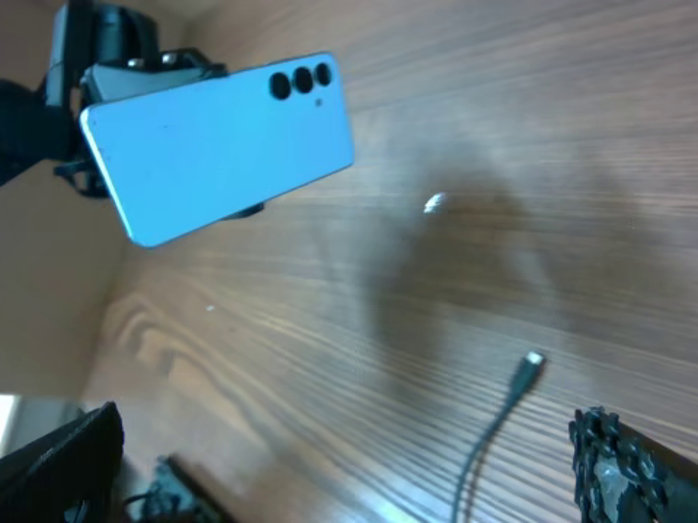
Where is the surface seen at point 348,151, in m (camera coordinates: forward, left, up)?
(0.300, 0.000, 0.070)

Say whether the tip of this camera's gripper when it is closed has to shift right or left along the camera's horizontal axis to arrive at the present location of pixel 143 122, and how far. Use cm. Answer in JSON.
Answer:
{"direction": "left", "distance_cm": 9.7}

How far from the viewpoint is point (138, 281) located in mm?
832

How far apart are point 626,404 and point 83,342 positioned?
0.93 meters

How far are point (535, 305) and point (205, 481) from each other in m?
0.44

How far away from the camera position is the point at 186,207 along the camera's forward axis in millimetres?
239

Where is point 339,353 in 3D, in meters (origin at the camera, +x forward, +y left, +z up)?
(0.449, 0.009, -0.088)

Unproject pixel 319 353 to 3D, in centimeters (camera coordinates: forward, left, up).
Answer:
(46.9, 2.9, -9.1)

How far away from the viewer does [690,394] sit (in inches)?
10.08

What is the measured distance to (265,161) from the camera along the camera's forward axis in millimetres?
264

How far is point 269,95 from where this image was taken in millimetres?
261

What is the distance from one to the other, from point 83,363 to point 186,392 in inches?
16.26

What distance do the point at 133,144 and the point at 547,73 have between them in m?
0.31

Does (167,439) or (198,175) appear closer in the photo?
(198,175)

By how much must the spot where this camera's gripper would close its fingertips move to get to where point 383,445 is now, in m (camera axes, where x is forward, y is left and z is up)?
(0.296, -0.028, -0.118)

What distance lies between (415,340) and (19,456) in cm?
34.0

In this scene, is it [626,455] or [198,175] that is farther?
[198,175]

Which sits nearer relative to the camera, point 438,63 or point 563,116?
point 563,116

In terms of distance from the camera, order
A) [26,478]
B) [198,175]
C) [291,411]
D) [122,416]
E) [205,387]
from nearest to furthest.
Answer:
[26,478]
[198,175]
[291,411]
[205,387]
[122,416]

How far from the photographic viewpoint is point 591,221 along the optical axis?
31.4 centimetres

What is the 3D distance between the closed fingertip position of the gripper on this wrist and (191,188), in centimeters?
18.0

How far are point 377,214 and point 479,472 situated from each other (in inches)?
9.44

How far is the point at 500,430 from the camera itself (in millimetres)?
325

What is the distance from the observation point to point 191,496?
20.77 inches

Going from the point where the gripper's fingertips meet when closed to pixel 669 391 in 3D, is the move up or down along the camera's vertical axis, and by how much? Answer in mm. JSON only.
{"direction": "down", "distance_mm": 39}

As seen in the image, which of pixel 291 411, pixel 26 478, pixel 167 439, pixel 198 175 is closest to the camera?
pixel 26 478

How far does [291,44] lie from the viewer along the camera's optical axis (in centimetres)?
64.9
